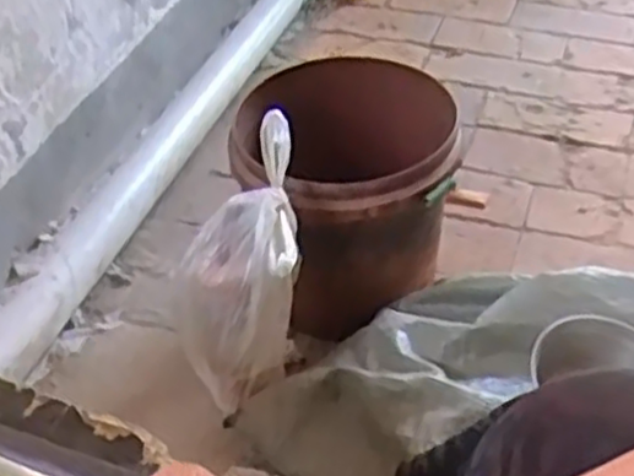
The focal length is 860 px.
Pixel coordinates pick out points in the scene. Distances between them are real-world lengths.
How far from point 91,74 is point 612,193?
74.5 cm

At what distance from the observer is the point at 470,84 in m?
1.424

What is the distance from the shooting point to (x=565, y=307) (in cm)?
88.6

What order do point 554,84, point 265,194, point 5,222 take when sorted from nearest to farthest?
point 265,194 → point 5,222 → point 554,84

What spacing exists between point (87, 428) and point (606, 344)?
20.99 inches

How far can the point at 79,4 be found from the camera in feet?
3.386

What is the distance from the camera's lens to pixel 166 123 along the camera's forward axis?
4.095 feet

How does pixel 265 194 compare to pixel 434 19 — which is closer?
pixel 265 194

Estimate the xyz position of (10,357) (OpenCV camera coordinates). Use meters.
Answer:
(-0.345, 0.135, 0.965)

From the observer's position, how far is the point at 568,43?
4.979 feet

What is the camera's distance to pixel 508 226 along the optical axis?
47.09 inches

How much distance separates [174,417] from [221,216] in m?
0.247

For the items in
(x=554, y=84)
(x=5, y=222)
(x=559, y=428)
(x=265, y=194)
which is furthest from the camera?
(x=554, y=84)

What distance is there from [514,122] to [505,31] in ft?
0.877

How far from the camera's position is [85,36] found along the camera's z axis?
1.061m

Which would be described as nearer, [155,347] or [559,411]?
[559,411]

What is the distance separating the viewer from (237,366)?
911mm

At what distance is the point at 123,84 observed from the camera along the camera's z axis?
116.1 cm

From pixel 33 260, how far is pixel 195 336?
26.2 centimetres

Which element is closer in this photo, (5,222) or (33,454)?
(33,454)

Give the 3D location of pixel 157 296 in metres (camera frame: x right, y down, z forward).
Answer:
(-0.205, 0.075, 1.107)

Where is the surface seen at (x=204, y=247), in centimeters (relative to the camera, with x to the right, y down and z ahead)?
(-11.0, 0.9, 84.1)

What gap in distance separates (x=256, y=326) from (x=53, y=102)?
1.321ft
